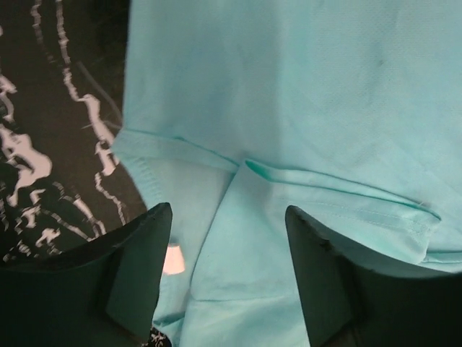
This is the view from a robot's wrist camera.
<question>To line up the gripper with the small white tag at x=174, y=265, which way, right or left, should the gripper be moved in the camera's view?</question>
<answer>left</answer>
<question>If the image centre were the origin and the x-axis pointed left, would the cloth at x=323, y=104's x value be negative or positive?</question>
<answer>negative</answer>
